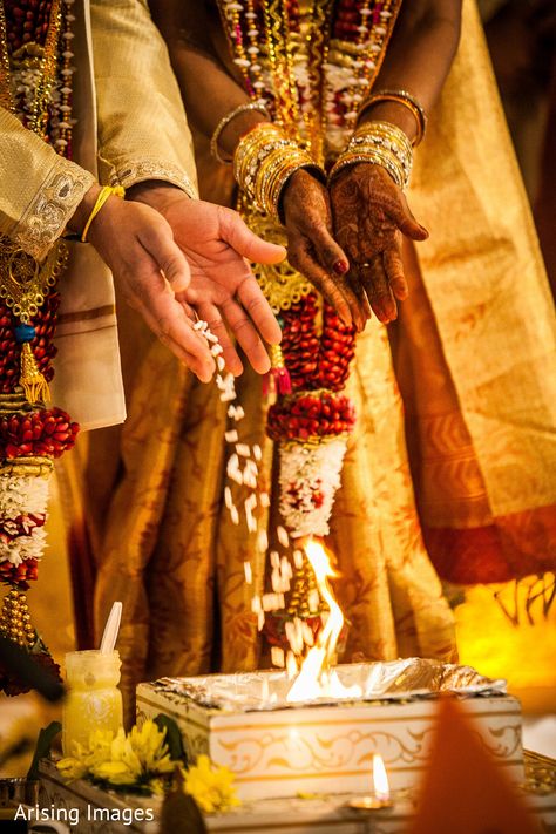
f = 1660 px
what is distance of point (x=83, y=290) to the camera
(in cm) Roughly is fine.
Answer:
Roughly 176 centimeters
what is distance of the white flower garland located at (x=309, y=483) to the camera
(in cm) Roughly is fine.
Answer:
Roughly 189 centimeters
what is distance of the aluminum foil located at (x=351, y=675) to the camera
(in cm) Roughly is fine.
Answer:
Roughly 150 centimeters
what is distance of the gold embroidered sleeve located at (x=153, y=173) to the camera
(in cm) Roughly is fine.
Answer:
Roughly 172 centimeters
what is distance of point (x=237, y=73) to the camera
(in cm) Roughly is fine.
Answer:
Roughly 194 centimeters
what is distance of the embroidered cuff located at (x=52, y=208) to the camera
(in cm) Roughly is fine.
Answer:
Roughly 163 centimeters
